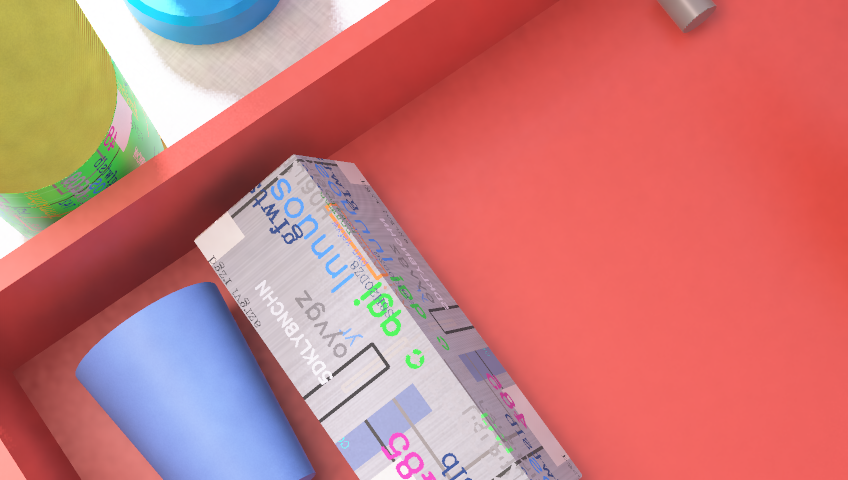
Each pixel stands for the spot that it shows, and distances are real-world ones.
Straight-line distance, point (188,262) to point (499,122): 18 cm.
Looking through the camera, point (658,370) is about 72 cm away.
The distance from the camera to point (499,122) is 76 cm.
Point (158,129) lies at a distance from point (838,352) of about 38 cm.
The z-distance from the camera to point (140,151) is 65 cm.
